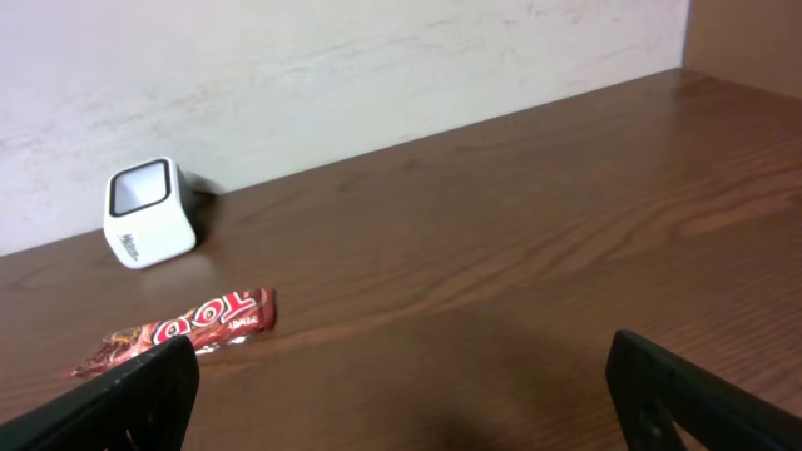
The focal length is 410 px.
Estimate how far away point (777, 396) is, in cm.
21.4
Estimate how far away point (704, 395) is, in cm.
6.7
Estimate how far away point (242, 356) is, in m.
0.33
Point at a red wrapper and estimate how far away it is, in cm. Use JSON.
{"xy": [234, 315], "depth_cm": 33.9}
